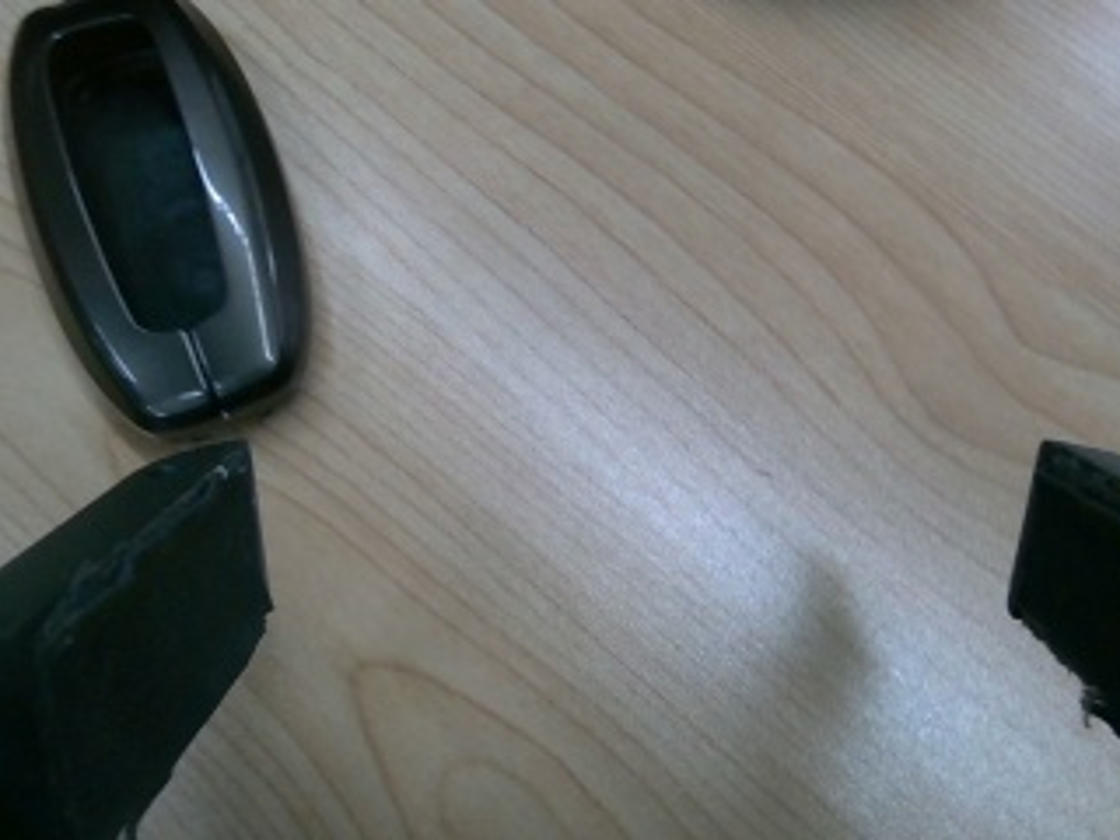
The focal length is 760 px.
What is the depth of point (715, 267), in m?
0.14
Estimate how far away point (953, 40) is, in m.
0.16
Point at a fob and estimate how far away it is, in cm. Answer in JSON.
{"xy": [159, 211], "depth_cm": 12.1}
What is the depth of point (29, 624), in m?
0.05
